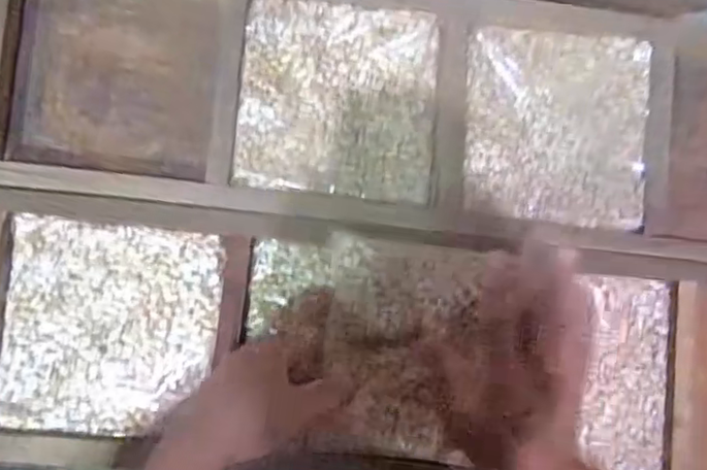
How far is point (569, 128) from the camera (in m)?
0.56
